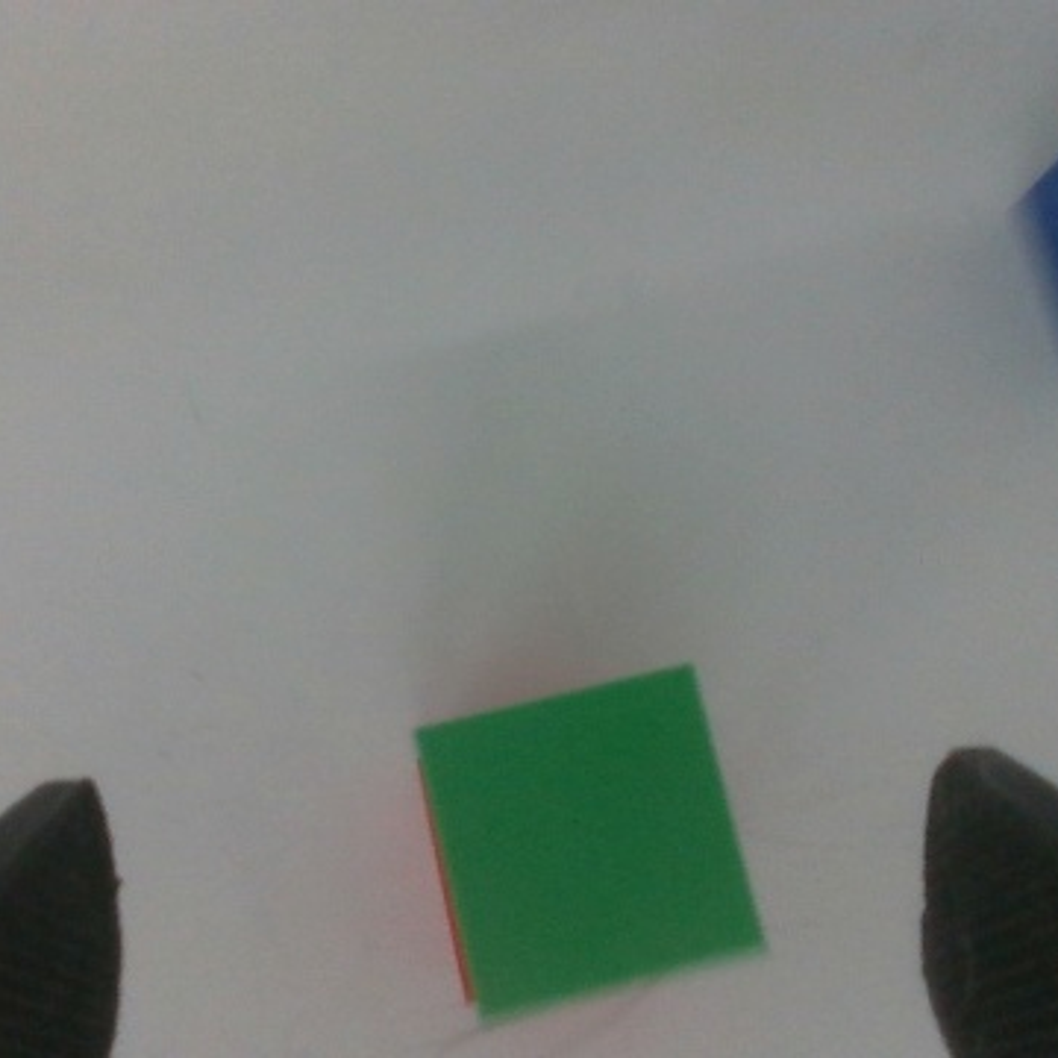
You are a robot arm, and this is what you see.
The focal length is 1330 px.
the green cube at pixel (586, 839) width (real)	5cm
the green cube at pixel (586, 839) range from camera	21cm
